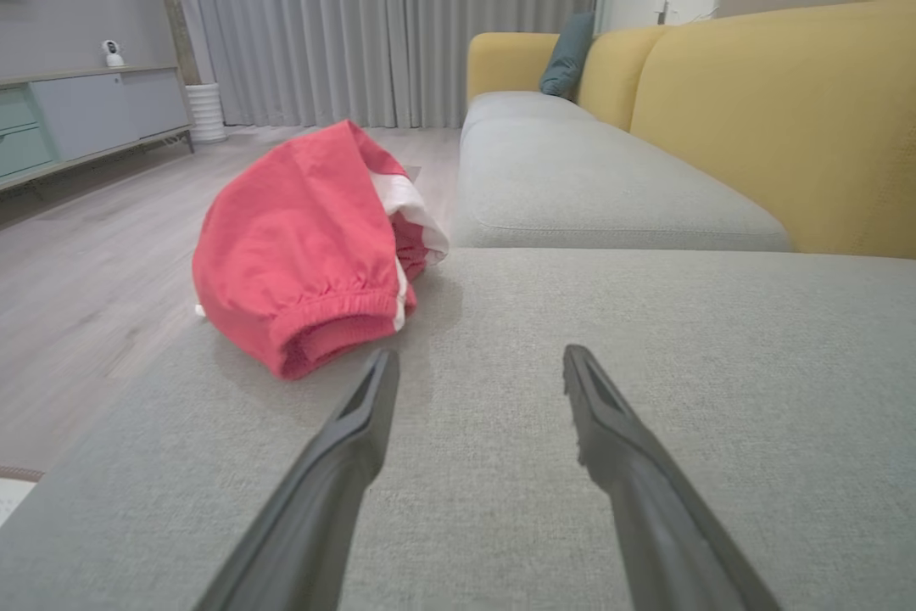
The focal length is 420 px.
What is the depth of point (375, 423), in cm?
8.6
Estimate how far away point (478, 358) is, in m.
0.294
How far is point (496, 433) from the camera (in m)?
0.240
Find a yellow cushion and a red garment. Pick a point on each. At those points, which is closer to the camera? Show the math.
Yellow cushion: at (841, 107), depth ≈ 62.3 cm
Red garment: at (321, 236), depth ≈ 27.8 cm
Compare the depths: 27.8 < 62.3
Closer: red garment
